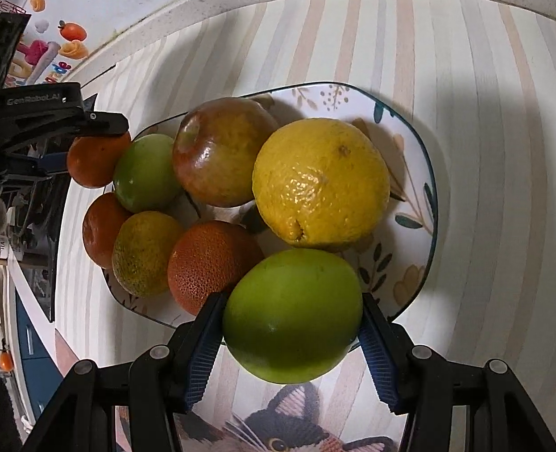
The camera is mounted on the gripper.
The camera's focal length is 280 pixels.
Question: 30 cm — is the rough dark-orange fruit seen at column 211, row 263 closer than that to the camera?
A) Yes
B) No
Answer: A

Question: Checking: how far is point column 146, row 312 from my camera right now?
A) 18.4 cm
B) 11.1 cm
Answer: A

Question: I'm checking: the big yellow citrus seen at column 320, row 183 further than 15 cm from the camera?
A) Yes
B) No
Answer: B

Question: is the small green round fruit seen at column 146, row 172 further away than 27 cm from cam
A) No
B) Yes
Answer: A

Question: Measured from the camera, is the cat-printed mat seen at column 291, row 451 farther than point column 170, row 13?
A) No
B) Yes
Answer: A

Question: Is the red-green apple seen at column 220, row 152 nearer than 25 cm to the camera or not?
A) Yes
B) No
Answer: A

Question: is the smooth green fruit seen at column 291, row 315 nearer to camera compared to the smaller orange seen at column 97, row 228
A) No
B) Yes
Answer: B

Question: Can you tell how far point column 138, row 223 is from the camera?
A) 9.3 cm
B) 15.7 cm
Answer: B

